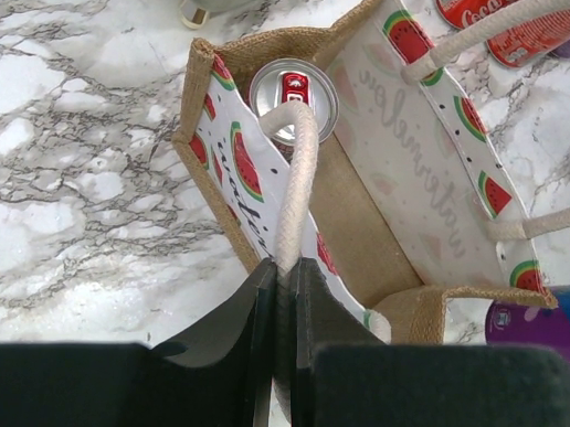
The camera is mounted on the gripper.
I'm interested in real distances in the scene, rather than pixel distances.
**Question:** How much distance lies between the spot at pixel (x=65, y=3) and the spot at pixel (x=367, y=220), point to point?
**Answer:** 11.8 in

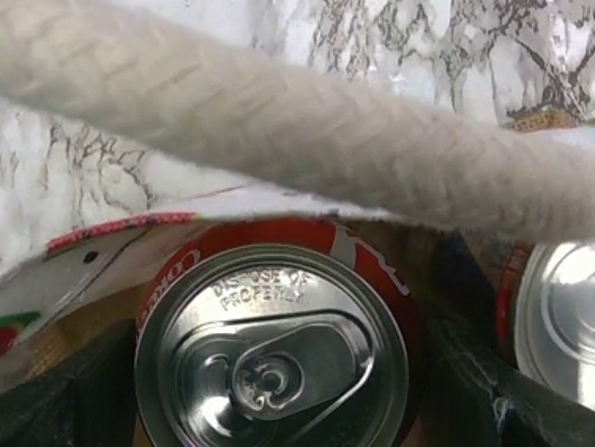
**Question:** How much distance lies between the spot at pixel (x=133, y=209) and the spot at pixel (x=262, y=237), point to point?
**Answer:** 5.5 in

